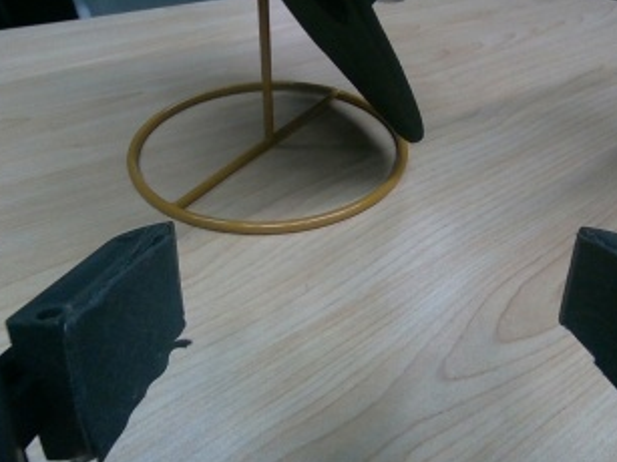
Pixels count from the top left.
Quick one: depth of the thin upright rod located at 264,59? I need it in cm. Roughly is fine. That's 23 cm.
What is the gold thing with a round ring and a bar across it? It is the base of a metal stand, with a thin rod rising from its crossbar.
The thin upright rod located at 264,59 from the spot at pixel 501,450, distance? I need it in cm. Roughly is fine. 20 cm
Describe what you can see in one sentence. Between my two dark gripper fingers is a pale wood-grain tabletop, with a gold ring-shaped stand on it and a long dark green piece hanging down beside the stand's upright rod.
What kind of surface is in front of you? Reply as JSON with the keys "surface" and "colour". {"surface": "wood-grain tabletop", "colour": "light beige"}
